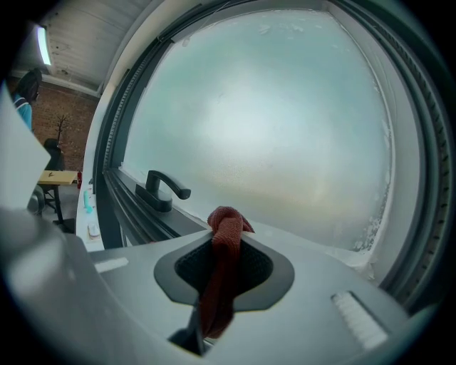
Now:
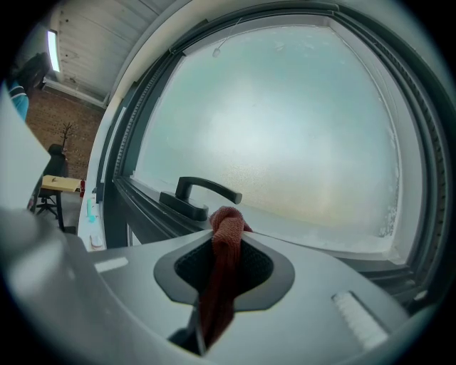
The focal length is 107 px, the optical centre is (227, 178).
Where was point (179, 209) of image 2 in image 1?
[148, 201]
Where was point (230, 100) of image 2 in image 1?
[201, 89]
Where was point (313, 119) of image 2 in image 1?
[284, 107]
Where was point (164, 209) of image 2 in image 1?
[137, 201]
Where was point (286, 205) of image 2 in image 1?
[242, 204]
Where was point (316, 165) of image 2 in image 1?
[280, 162]
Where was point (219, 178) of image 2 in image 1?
[184, 172]
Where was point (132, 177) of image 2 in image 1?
[120, 168]
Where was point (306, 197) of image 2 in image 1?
[264, 197]
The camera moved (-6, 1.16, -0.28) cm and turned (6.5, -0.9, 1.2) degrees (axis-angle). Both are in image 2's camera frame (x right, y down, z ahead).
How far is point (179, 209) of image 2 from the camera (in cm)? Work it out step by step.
In image 1: (148, 201)
Lens distortion: too large to triangulate
Depth by eye: about 16.8 cm
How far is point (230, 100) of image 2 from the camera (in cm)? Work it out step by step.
In image 1: (201, 89)
Lens distortion: too large to triangulate
Depth by eye: about 20.4 cm
